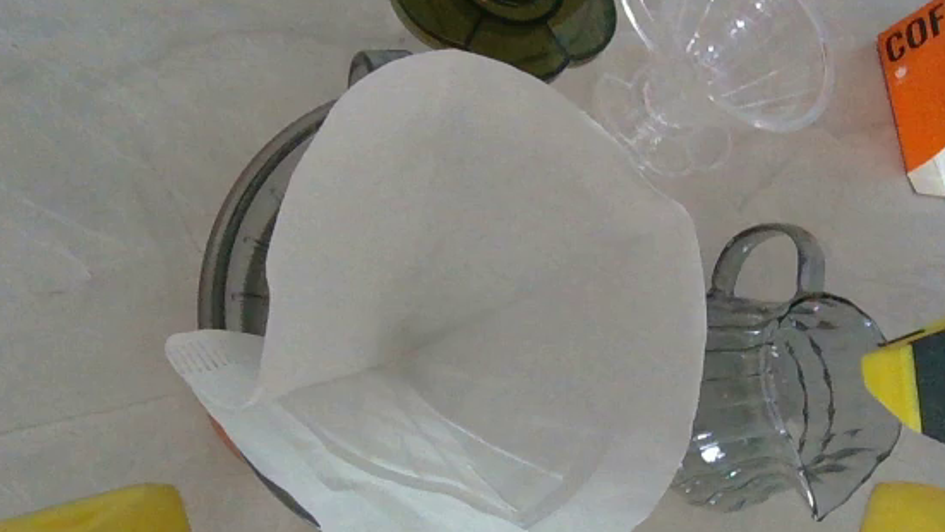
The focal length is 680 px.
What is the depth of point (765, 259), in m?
0.408
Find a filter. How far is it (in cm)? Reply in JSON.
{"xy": [479, 318], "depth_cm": 19.3}
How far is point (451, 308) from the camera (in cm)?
19.4
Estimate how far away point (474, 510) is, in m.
0.133
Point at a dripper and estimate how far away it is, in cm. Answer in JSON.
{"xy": [239, 239], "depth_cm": 13.0}
